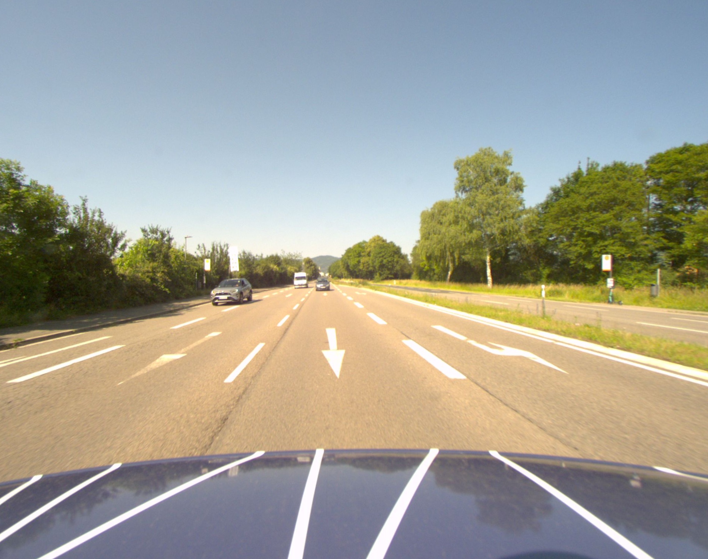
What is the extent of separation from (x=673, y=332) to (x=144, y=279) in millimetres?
23885

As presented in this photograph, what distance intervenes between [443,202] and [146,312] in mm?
49493

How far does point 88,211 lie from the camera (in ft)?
48.9

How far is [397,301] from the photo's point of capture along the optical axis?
22.0 m

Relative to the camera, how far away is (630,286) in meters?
33.7

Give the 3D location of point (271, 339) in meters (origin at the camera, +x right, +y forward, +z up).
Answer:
(-2.33, 9.09, -1.65)

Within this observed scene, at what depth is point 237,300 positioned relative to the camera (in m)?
20.2

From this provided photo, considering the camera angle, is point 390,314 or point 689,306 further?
point 689,306

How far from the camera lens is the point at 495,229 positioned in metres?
40.7

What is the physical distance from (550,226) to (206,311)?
37.7m

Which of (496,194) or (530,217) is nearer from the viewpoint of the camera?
(530,217)

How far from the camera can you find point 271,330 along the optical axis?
10.7 m

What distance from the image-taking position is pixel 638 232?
32.7 meters

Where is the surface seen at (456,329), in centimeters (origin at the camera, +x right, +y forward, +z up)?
(314, 1106, -158)

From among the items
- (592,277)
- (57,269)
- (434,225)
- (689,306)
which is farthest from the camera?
(434,225)

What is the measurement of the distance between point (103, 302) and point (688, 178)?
4358cm

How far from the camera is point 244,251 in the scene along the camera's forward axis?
4793cm

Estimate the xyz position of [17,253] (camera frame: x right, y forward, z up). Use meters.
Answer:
(-11.97, 10.77, 0.90)

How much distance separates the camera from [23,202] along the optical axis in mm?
11031

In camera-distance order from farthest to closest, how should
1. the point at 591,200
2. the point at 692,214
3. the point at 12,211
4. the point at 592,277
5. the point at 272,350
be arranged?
the point at 592,277 → the point at 591,200 → the point at 692,214 → the point at 12,211 → the point at 272,350

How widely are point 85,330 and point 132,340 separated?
10.7 feet

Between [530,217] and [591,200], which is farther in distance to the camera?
[530,217]

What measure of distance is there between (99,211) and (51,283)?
3.82 meters
